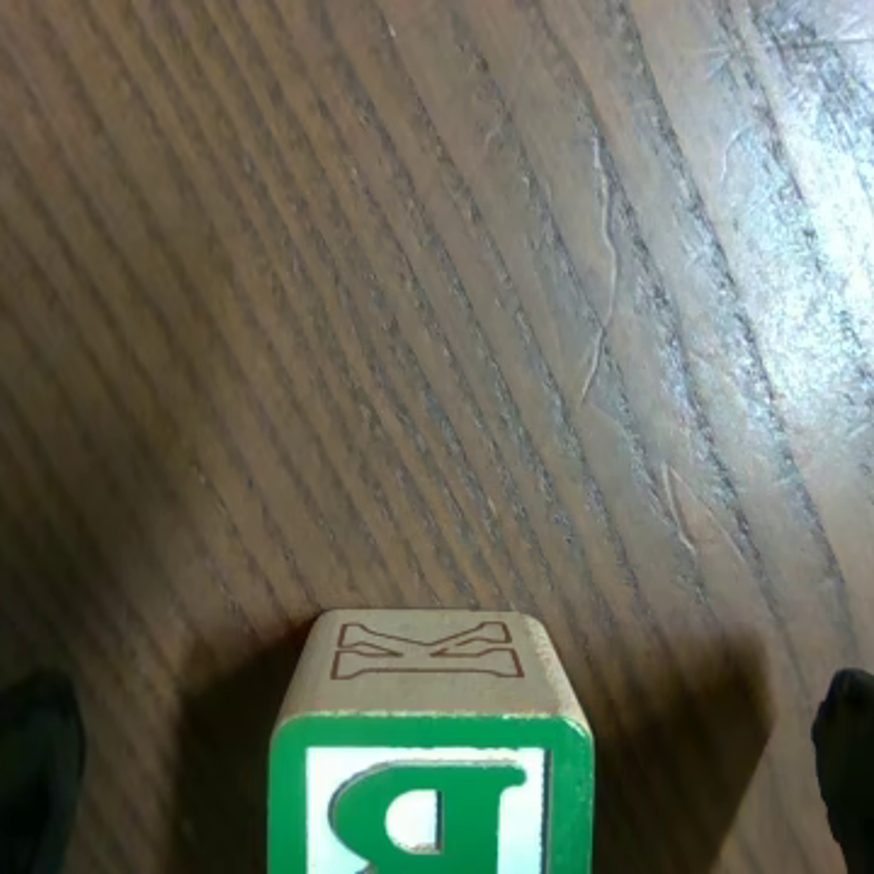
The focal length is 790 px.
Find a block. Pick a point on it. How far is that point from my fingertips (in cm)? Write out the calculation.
Where the fingertips would meet: at (435, 717), depth ~ 9.5 cm
Block: at (433, 739), depth ~ 7.2 cm
Ahead = object depth - fingertip depth = 7.2 - 9.5 = -2.3 cm
Right of the fingertips ~ 0.0 cm
Down from the fingertips ~ -0.6 cm
Straight-line distance = sqrt(ahead**2 + right**2 + down**2) = sqrt((-2.3)**2 + 0.0**2 + (-0.6)**2) = 2.4 cm
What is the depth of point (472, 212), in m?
0.097
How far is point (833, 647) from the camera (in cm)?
10.4
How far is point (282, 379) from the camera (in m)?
0.098
